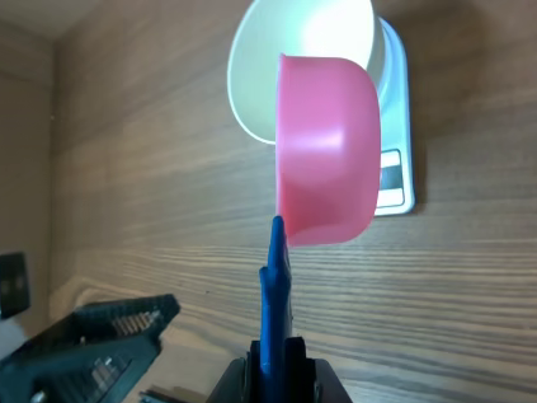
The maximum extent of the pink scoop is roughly 2.3 inches.
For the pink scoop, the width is 1.3 inches.
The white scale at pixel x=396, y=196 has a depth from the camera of 15.8 inches.
